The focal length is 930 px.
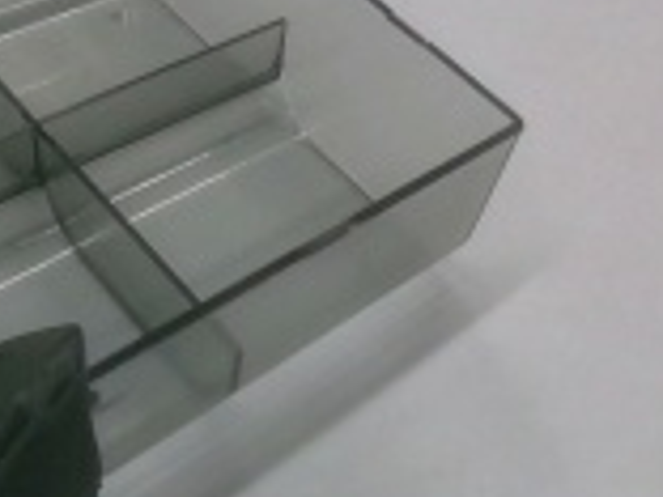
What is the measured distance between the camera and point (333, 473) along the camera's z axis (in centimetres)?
16.6

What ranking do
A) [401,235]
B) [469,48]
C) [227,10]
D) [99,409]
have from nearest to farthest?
1. [99,409]
2. [401,235]
3. [227,10]
4. [469,48]

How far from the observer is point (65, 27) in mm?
223

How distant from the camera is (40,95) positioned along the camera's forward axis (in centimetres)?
20.9

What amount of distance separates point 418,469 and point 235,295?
6.1 centimetres

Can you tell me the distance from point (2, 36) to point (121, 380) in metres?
0.12

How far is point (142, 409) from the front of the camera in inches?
5.44

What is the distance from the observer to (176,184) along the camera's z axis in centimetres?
19.8

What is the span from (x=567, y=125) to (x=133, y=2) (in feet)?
0.37

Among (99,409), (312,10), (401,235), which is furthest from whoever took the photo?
(312,10)

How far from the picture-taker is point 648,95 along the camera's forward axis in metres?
0.25

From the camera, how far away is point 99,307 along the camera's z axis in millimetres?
175

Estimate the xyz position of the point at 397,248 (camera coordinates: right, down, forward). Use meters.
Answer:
(0.012, 0.000, 0.166)

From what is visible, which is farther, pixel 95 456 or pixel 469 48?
pixel 469 48

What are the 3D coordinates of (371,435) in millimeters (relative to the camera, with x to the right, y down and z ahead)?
(8, 35, 172)

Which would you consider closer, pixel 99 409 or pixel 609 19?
pixel 99 409

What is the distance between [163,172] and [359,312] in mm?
52

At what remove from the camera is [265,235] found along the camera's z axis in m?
0.19

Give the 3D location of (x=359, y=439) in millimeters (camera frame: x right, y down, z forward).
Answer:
(5, 36, 171)

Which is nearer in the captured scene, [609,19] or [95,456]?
[95,456]

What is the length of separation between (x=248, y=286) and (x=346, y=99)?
78 mm

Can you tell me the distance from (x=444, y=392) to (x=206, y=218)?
0.200 ft

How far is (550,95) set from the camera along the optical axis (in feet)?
0.79
